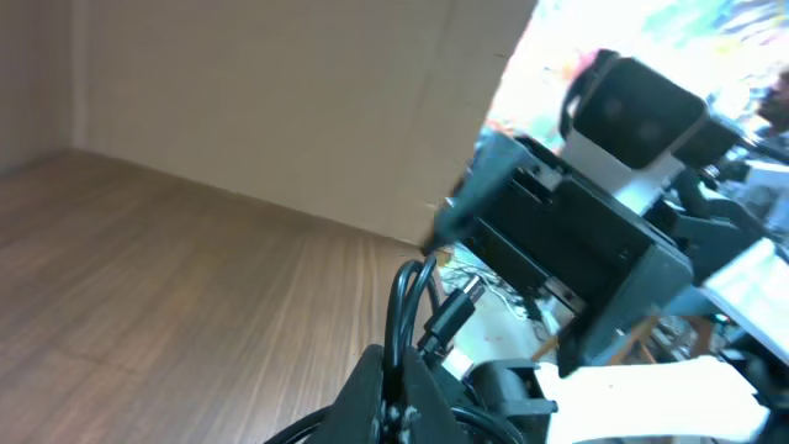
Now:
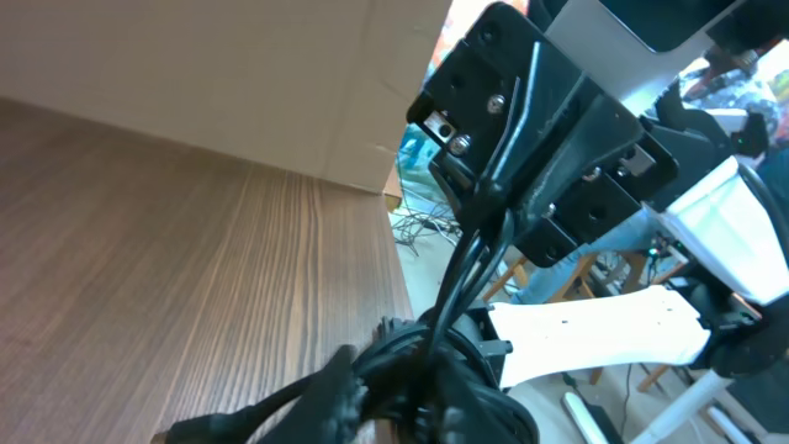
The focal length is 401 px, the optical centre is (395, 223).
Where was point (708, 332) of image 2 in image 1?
[765, 409]
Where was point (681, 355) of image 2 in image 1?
[738, 432]
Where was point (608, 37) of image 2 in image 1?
moved
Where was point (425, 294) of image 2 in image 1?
[473, 347]
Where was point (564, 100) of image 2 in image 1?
moved
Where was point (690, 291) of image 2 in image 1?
[746, 365]
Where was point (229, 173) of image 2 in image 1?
[296, 227]
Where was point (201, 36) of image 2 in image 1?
[281, 110]
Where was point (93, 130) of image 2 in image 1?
[186, 188]
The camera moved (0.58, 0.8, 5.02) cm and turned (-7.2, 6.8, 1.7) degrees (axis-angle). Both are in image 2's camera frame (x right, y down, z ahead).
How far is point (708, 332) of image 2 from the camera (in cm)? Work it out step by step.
Same point in image 1: (765, 409)
Lens distortion: small
Corrected for the turn = (765, 409) rotated by (7.2, -6.8, -1.7) degrees = (676, 328)
Disparity in x = 676 - 708 = -32 px
Pixels from centre = 676 - 395 = 281 px
Depth = (focal length * move right - pixels from centre * move ahead) / disparity = (401 * 0.58 - 281 * 5.02) / (-32) = (232.58 - 1410.62) / (-32) = -1178.04 / (-32) = 36.8 cm
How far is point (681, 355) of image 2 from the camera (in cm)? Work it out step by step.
Same point in image 1: (738, 432)
Lens distortion: small
Corrected for the turn = (738, 432) rotated by (7.2, -6.8, -1.7) degrees = (653, 349)
Disparity in x = 653 - 681 = -28 px
Pixels from centre = 653 - 395 = 258 px
Depth = (focal length * move right - pixels from centre * move ahead) / disparity = (401 * 0.58 - 258 * 5.02) / (-28) = (232.58 - 1295.16) / (-28) = -1062.58 / (-28) = 37.9 cm
